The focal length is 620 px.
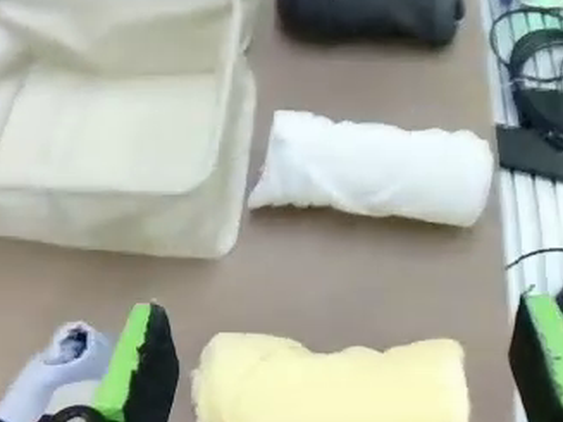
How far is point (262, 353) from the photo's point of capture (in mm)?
490

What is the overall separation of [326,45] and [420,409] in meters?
0.41

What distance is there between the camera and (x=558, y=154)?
2.590 feet

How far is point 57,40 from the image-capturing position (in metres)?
0.61

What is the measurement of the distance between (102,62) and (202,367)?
341mm

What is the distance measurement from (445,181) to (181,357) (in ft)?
0.93

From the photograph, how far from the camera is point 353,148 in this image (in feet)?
1.80

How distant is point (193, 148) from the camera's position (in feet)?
2.06

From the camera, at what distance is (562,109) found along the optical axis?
2.678ft

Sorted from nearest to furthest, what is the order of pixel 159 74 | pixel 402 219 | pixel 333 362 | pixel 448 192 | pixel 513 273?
pixel 333 362, pixel 448 192, pixel 402 219, pixel 159 74, pixel 513 273

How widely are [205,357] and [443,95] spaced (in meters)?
0.38

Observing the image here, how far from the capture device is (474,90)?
0.67 metres

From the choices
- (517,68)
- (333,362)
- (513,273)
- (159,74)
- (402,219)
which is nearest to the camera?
(333,362)

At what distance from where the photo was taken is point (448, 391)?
1.569 ft

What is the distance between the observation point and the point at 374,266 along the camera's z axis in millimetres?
589

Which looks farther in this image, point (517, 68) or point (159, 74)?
point (517, 68)

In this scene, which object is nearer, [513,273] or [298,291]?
[298,291]

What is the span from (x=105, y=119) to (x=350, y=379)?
1.207ft

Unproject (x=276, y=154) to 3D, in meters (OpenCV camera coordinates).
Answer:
(-0.005, -0.050, 0.552)

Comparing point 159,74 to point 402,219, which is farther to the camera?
point 159,74

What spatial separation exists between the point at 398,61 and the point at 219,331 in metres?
0.36

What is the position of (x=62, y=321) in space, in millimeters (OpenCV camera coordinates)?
(-207, 107, 563)

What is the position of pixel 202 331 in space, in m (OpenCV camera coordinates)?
(-0.073, 0.111, 0.562)
